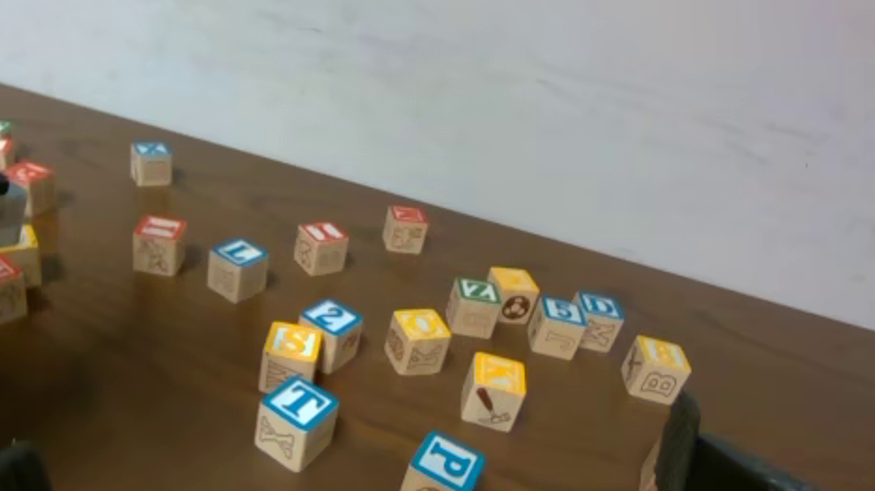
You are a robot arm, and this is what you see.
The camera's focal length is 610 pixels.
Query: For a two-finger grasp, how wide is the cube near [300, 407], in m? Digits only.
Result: 0.042
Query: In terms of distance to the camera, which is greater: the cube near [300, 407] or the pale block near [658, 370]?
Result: pale block
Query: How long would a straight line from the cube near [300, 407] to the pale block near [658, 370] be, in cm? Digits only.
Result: 25.1
